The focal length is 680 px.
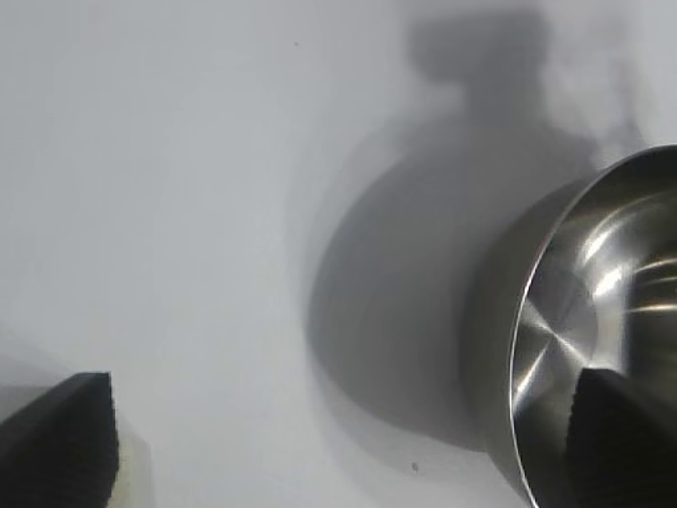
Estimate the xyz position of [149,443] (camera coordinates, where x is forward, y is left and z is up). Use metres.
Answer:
(0.335, 0.092, -0.093)

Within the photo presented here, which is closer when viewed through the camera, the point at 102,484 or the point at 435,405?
the point at 102,484

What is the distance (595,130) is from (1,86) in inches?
13.91

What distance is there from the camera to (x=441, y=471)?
0.41 meters

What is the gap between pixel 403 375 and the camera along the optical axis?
0.40 meters

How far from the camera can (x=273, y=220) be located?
358 mm

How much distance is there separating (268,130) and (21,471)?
283mm

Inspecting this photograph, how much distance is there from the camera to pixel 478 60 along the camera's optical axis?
0.41 metres

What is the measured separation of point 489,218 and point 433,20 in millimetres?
122

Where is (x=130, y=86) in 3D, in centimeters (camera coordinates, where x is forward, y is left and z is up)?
(32.5, 9.8, 7.9)

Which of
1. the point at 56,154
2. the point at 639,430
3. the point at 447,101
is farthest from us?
the point at 447,101

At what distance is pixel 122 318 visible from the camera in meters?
0.33

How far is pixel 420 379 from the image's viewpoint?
402 mm

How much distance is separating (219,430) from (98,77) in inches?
7.14

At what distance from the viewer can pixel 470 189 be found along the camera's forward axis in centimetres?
41.3

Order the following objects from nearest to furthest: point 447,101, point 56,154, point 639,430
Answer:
point 639,430, point 56,154, point 447,101

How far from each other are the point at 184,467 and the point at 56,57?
20.4cm

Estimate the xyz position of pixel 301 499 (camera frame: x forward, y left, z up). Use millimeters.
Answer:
(372, 20, -134)

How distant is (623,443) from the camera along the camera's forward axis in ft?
0.33

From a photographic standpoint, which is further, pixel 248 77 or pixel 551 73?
pixel 551 73

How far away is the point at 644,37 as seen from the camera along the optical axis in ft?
1.57

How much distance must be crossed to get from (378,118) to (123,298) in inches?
6.56

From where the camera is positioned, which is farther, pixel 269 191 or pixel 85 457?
pixel 269 191
